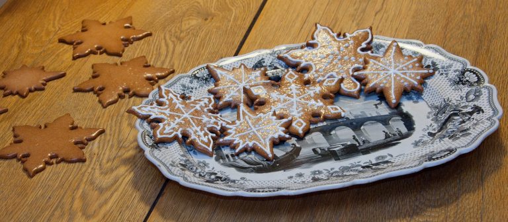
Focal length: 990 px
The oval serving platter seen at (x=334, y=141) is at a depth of 96 cm.
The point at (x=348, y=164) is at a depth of 93 cm.
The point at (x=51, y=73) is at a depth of 111 cm.
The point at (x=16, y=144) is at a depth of 100 cm.
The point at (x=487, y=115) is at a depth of 94 cm.
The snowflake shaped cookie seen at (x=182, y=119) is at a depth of 97 cm.
